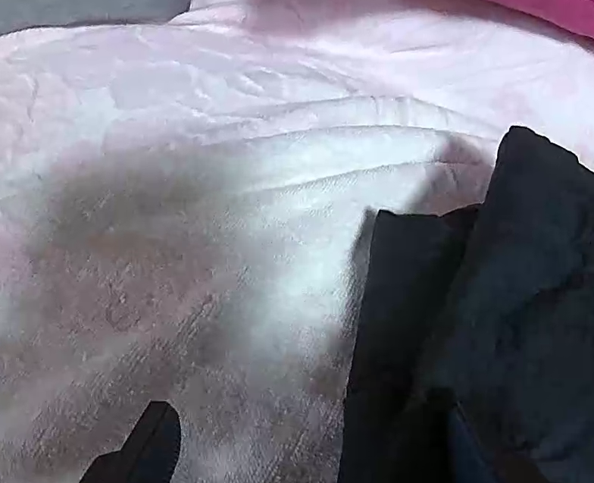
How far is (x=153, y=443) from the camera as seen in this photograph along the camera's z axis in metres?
0.09

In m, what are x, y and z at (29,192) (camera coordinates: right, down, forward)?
(-0.116, -0.024, 0.179)

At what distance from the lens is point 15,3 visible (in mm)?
249

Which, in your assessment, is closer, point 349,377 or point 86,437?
point 86,437

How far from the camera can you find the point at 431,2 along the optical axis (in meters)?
0.32

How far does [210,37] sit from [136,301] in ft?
0.70

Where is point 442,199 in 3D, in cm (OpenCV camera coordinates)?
(7.7, -2.3, 24.0)

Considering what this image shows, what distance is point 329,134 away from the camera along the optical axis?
0.791 feet

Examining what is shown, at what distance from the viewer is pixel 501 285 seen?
149 mm

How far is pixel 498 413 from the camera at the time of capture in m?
0.12

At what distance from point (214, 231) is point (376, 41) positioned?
0.22 m

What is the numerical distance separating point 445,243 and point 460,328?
5.6 cm

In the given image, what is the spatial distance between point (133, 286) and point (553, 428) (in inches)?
6.04

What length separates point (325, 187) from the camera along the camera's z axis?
22.0 cm

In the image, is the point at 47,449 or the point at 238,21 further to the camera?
the point at 238,21

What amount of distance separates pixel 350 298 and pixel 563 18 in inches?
10.77

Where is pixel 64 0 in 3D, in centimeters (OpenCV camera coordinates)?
(-16.0, -17.0, 26.3)

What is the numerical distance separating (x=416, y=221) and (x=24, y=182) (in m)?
0.17

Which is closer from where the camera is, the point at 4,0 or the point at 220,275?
the point at 220,275

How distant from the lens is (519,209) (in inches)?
6.59

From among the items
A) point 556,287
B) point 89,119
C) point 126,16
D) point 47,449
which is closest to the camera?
point 47,449

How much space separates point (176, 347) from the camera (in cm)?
15.6

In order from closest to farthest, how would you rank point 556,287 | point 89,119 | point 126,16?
point 556,287 → point 89,119 → point 126,16
